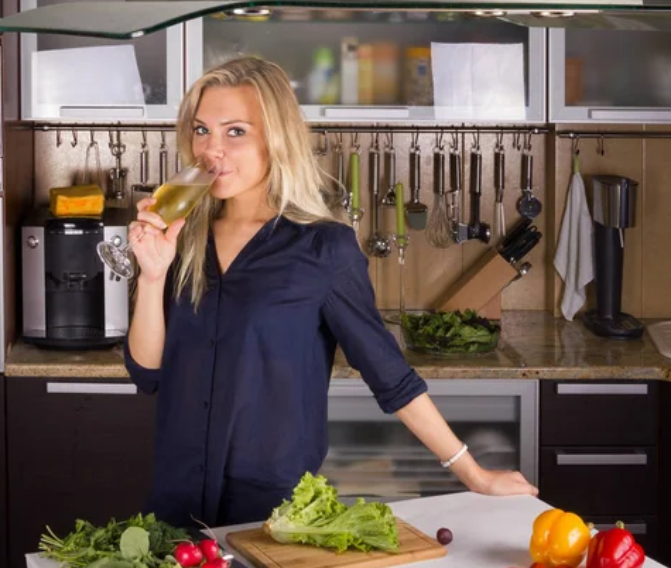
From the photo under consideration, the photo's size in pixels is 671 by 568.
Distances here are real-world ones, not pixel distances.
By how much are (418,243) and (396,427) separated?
2.49 ft

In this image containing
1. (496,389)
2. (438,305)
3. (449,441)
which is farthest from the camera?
(438,305)

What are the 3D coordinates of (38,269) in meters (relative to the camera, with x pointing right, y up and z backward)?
(-0.85, 0.04, -3.76)

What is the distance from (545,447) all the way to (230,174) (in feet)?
5.24

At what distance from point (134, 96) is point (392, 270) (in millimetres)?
1049

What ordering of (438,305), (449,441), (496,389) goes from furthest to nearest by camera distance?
1. (438,305)
2. (496,389)
3. (449,441)

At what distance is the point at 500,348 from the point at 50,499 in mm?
1355

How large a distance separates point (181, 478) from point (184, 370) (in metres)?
0.20

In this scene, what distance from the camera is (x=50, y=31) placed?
1704 mm

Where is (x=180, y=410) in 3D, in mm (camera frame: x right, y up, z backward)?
(-289, -235, -2453)

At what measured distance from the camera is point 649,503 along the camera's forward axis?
3660 mm

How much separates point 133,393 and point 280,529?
1.66 metres

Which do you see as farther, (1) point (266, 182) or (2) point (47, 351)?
(2) point (47, 351)

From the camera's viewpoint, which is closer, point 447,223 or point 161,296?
point 161,296

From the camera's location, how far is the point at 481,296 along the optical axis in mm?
4107

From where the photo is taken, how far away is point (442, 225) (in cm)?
427

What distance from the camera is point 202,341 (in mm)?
2442

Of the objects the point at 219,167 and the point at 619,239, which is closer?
the point at 219,167

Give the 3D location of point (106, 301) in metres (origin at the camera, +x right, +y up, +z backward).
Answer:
(-0.66, -0.05, -3.81)

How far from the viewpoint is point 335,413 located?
3765mm

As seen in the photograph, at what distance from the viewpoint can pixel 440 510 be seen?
230cm

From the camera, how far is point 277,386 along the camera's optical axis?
2.43 metres

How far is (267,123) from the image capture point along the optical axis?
96.6 inches
